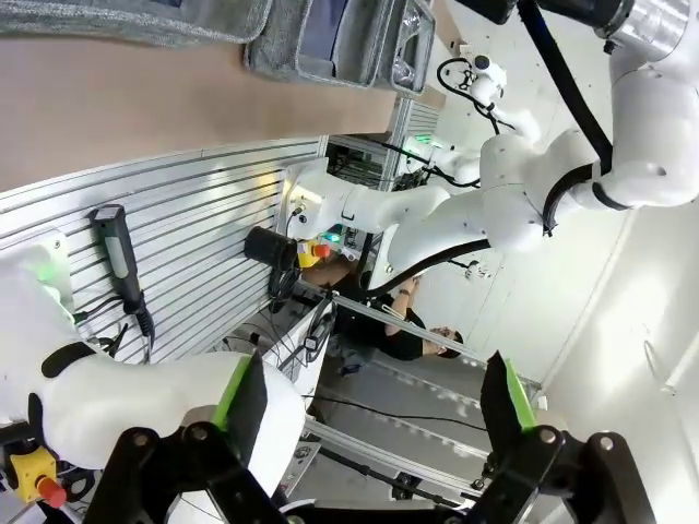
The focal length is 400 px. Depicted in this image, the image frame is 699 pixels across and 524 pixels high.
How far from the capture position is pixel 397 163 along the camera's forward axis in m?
1.98

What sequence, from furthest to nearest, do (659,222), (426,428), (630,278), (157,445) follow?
(426,428)
(630,278)
(659,222)
(157,445)

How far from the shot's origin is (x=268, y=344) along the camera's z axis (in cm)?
104.4

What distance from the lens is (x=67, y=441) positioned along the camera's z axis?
0.791 ft

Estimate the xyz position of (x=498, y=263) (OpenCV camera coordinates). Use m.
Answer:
(1.365, -0.041, 3.597)

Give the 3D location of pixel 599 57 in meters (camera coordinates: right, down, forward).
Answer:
(2.212, -1.905, 2.744)

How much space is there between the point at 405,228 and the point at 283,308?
464 millimetres

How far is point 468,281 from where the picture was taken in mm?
3742

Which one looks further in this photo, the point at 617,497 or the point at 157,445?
the point at 157,445

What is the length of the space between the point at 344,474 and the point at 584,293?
8.861 ft

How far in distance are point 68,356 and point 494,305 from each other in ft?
12.53

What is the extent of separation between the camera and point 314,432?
4.528 ft

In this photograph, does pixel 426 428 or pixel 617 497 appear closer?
pixel 617 497

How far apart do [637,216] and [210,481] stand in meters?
3.83

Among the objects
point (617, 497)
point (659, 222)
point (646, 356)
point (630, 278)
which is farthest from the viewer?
point (630, 278)

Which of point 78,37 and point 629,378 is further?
point 629,378

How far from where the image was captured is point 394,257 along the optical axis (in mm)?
935

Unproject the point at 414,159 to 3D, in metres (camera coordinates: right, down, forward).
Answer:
(0.331, -0.594, 2.115)

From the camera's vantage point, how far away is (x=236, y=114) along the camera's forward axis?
0.47m

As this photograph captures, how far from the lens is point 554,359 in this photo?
3651mm

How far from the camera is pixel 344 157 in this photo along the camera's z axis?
2267 millimetres

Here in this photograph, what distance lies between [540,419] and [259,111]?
526mm

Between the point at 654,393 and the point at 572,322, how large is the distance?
172.6 cm
